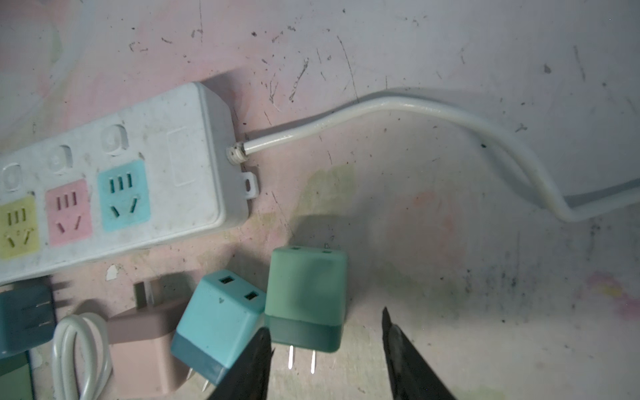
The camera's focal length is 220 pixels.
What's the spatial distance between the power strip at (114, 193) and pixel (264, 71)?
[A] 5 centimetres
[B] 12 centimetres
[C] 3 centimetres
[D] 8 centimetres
B
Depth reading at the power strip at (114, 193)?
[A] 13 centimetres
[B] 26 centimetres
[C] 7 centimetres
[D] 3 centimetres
A
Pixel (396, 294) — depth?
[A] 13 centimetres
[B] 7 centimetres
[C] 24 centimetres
A
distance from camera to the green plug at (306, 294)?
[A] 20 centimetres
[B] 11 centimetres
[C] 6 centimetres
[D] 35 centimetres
B
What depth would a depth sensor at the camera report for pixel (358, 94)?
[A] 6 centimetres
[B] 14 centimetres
B
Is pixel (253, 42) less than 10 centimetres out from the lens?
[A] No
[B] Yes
A
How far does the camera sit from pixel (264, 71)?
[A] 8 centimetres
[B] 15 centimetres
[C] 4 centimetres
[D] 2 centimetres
B
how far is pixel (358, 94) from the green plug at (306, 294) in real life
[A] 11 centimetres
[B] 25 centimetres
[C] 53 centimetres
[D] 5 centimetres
A
